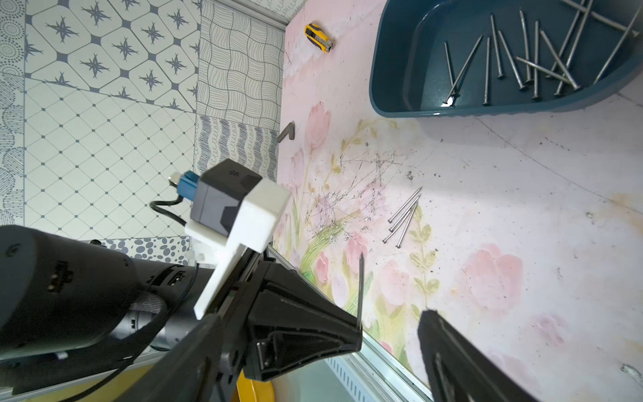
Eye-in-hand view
Query: So how far away from us is the surface at (287, 295) in this picture?
A. 35.9 centimeters
B. 16.7 centimeters
C. 7.7 centimeters
D. 3.6 centimeters
Result: B.
Query: So how far away from us is the surface at (173, 331) in this picture?
A. 1.8 centimeters
B. 3.7 centimeters
C. 7.8 centimeters
D. 16.1 centimeters
Result: D.
Query: So how far away from us is the surface at (354, 282) in this picture?
A. 20.2 centimeters
B. 44.0 centimeters
Result: B.
Query: So how far away from us is the surface at (255, 190) in this picture?
A. 12.2 centimeters
B. 37.2 centimeters
C. 21.3 centimeters
Result: A.
Query: So how far away from us is the surface at (88, 98) in this picture?
A. 28.1 centimeters
B. 55.8 centimeters
Result: B.
Query: So how far away from us is the surface at (455, 302) in this picture?
A. 28.2 centimeters
B. 7.0 centimeters
C. 11.2 centimeters
D. 17.8 centimeters
Result: A.
Query: Give the 3D distance separating the surface at (455, 302) and the surface at (255, 190).
A. 46.0 centimeters
B. 29.0 centimeters
Result: B.
